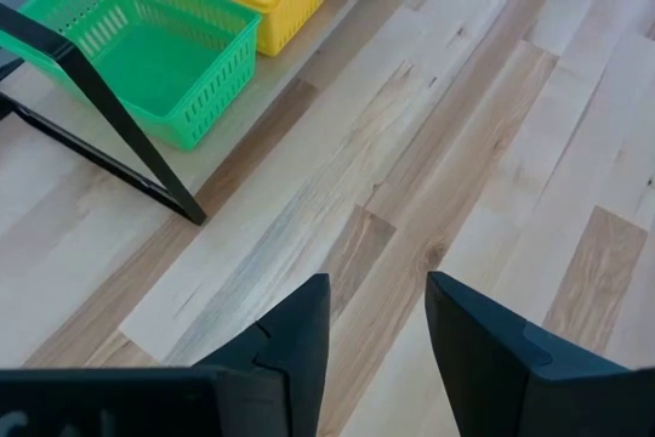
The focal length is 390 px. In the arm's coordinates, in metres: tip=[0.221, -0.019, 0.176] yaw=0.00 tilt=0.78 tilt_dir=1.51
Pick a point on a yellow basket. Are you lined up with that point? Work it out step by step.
Yellow basket: pixel (290, 22)
Where the gripper would land if lowered straight down: (341, 358)
Error right in the image ≈ -0.044 m
Error up in the image ≈ 0.259 m
Image right, in the arm's axes = (cos(yaw), sin(yaw)) = (cos(0.00), sin(0.00)) = (1.000, 0.000)
Image up, in the arm's axes = (-sin(yaw), cos(yaw)) = (0.000, 1.000)
Move = error right × image right + error up × image up = -0.044 × (1.000, 0.000) + 0.259 × (0.000, 1.000) = (-0.044, 0.259) m
Target = tip + move = (0.221, -0.019) + (-0.044, 0.259) = (0.177, 0.240) m
Distance to move = √((-0.044)² + 0.259²) = 0.263 m
Lined up (within 0.02 m)? 0.263 ≥ 0.02, so no
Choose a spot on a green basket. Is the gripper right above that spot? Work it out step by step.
Green basket: pixel (169, 49)
Where the gripper would land if lowered straight down: (341, 358)
Error right in the image ≈ -0.157 m
Error up in the image ≈ 0.264 m
Image right, in the arm's axes = (cos(yaw), sin(yaw)) = (cos(0.00), sin(0.00)) = (1.000, 0.000)
Image up, in the arm's axes = (-sin(yaw), cos(yaw)) = (0.000, 1.000)
Move = error right × image right + error up × image up = -0.157 × (1.000, 0.000) + 0.264 × (0.000, 1.000) = (-0.157, 0.264) m
Target = tip + move = (0.221, -0.019) + (-0.157, 0.264) = (0.064, 0.245) m
Distance to move = √((-0.157)² + 0.264²) = 0.307 m
Lined up (within 0.02 m)? 0.307 ≥ 0.02, so no
